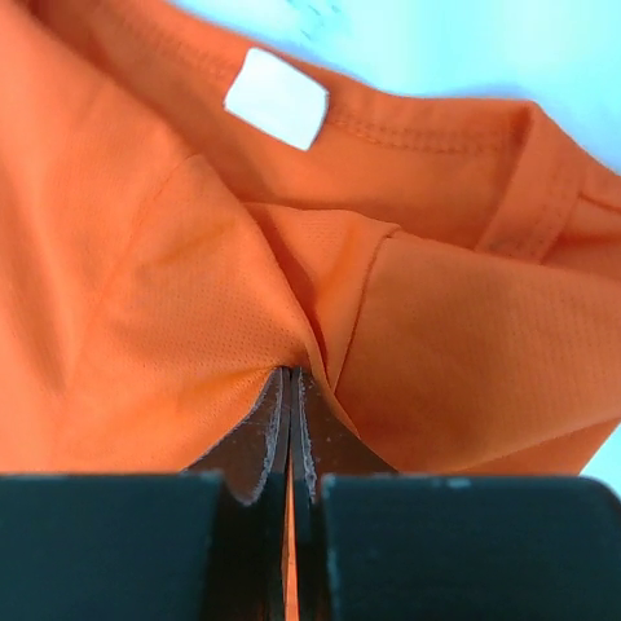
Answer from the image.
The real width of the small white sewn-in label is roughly 0.7 inches.
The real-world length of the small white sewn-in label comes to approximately 1.0 inches.
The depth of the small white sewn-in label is 5.2 inches.
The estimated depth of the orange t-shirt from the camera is 5.6 inches.
